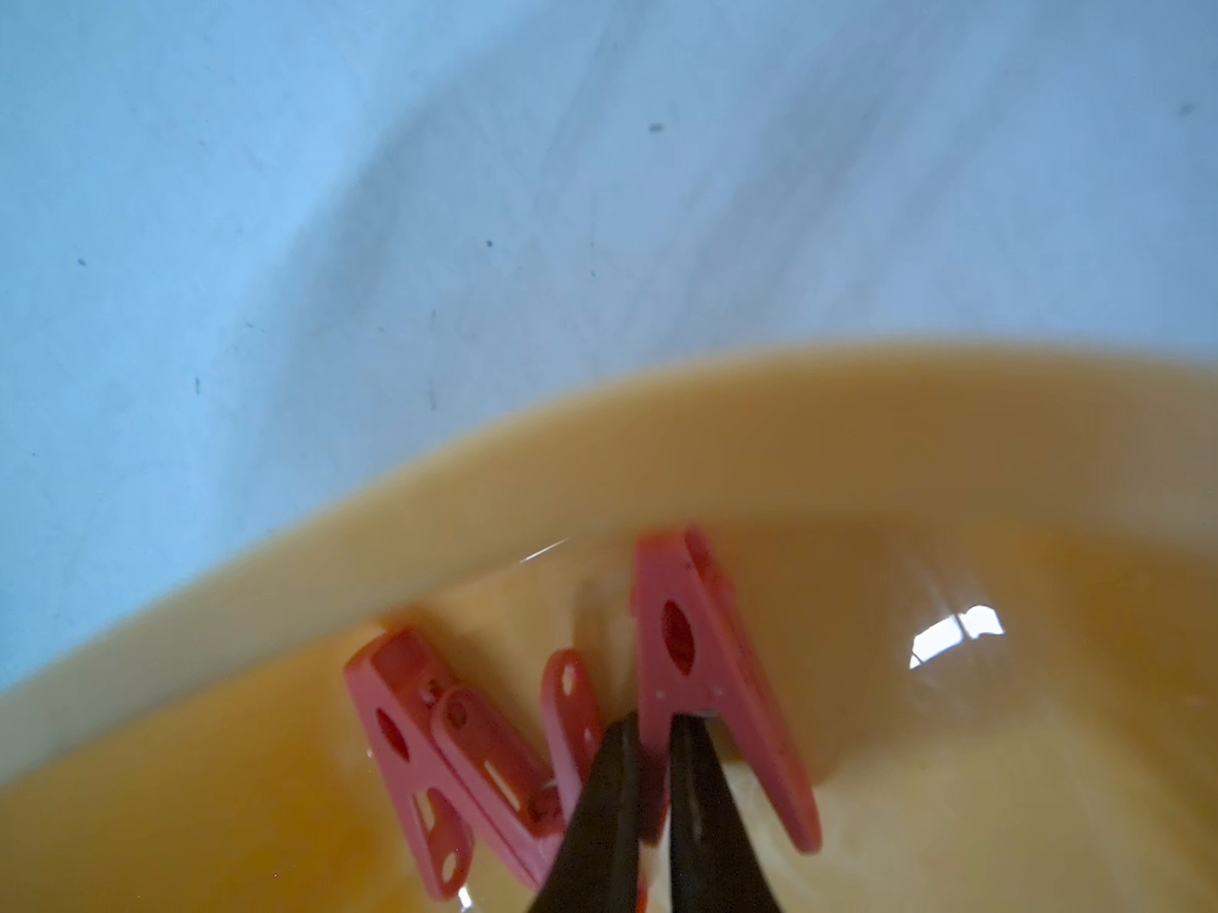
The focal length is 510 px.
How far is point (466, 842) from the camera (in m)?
0.109
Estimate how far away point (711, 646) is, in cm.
8.1
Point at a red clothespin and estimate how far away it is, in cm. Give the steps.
Pixel: (467, 781)
Endpoints: (387, 789), (521, 738)
Size in pixels = √((521 - 387)² + (789 - 738)²) = 143 px
True size ≈ 2.8 cm
Distance = focal length × true size / size in pixels = 510 × 2.8 / 143 = 10.0 cm
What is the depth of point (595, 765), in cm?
8.0
